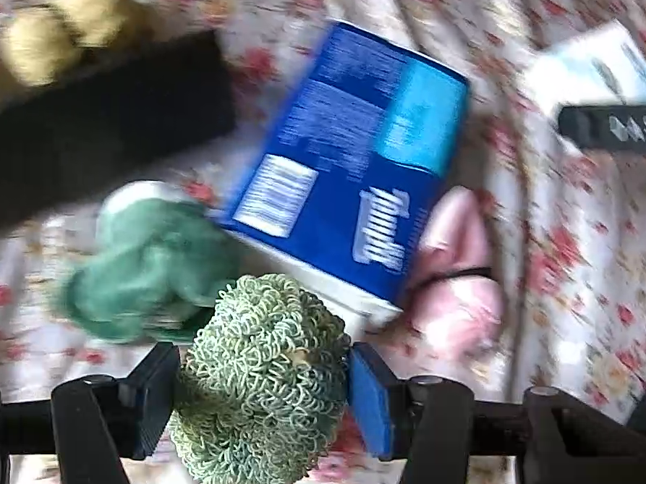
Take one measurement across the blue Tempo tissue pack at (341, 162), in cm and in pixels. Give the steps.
Physical size ≈ 9.1 cm
Edge pixels: (272, 128), (430, 207)
Size in the image = √((430 - 272)² + (207 - 128)²) = 177 px
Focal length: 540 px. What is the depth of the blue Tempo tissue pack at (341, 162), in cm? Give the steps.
Depth = focal length · physical size / size in the image = 540 · 9.1 / 177 = 27.8 cm
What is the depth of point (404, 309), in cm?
28.5
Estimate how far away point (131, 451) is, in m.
0.103
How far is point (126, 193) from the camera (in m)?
0.251
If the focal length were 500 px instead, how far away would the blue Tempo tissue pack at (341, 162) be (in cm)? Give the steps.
Depth = focal length · physical size / size in the image = 500 · 9.1 / 177 = 25.7 cm
